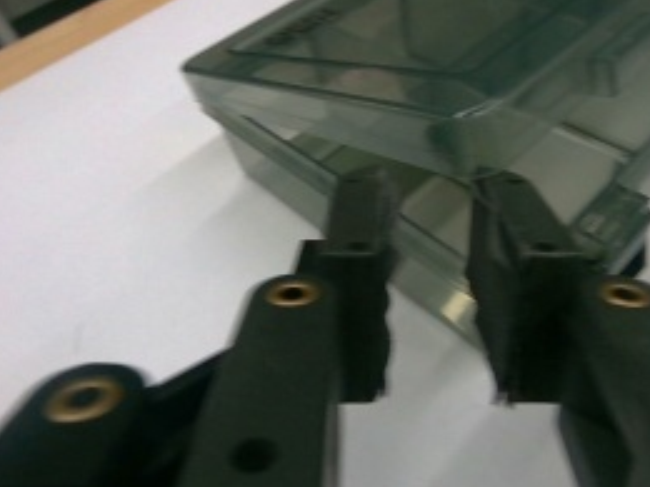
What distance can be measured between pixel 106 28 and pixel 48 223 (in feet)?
0.664

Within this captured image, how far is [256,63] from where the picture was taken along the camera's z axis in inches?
7.16

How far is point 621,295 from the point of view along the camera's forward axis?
0.243ft

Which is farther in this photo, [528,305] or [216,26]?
[216,26]

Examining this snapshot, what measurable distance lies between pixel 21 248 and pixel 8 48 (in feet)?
0.744

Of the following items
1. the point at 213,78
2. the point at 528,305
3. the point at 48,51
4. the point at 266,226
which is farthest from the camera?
the point at 48,51

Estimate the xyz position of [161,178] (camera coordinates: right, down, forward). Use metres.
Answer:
(-0.065, -0.026, 0.227)

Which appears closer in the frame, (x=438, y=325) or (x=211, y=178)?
(x=438, y=325)

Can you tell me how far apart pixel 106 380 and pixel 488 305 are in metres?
0.062

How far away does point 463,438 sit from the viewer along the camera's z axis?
0.134m

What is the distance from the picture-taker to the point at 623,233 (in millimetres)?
123

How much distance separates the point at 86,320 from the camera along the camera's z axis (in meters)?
0.187

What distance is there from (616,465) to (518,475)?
65mm

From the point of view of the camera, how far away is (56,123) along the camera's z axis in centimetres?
27.0

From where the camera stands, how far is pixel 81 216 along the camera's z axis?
0.730ft

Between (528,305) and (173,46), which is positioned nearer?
(528,305)

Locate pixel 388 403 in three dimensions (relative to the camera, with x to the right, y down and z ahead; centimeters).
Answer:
(1.8, 4.3, 14.5)

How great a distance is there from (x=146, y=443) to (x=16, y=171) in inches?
8.83

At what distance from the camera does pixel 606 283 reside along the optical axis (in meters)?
0.075

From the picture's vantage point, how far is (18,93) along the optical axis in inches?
11.68

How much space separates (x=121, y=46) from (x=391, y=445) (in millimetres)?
265

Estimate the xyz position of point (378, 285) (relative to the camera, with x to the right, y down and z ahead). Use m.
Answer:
(0.009, 0.007, 0.085)

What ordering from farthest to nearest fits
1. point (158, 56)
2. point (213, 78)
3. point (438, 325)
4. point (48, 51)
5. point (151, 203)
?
point (48, 51)
point (158, 56)
point (151, 203)
point (213, 78)
point (438, 325)
